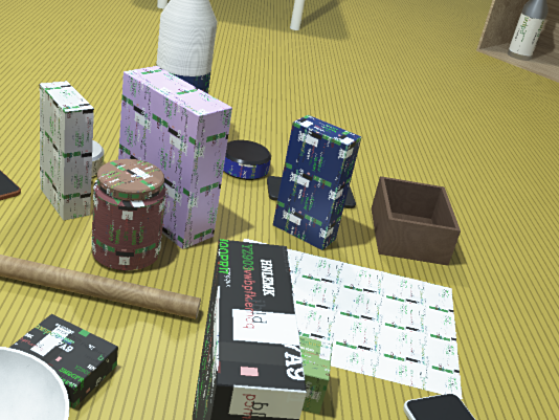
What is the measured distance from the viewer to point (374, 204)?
3.537ft

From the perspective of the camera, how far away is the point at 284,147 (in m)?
1.24

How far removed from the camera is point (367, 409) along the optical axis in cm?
73.0

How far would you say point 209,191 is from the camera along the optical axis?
89.8cm

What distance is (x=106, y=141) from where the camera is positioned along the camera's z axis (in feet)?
3.74

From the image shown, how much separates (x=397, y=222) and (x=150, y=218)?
0.35m

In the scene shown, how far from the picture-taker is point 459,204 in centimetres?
116.4

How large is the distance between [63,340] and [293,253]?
0.36m

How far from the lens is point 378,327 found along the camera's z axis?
0.85 m

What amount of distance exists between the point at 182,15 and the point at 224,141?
0.817ft

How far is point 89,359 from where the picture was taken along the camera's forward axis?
2.231 feet

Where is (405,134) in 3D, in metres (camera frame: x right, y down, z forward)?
(0.258, -0.155, 1.387)

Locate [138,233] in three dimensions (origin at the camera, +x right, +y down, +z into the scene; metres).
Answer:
(-0.172, 0.028, 0.823)

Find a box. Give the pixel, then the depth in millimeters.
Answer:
[178, 147], 858 millimeters

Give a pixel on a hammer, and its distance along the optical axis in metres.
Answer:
(42, 273), 0.789 metres
